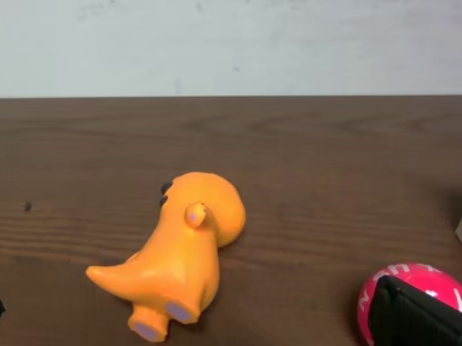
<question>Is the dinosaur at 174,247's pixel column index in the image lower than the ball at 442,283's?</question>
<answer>Yes.</answer>
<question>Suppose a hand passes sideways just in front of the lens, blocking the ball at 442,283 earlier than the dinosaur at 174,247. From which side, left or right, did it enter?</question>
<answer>Right.</answer>
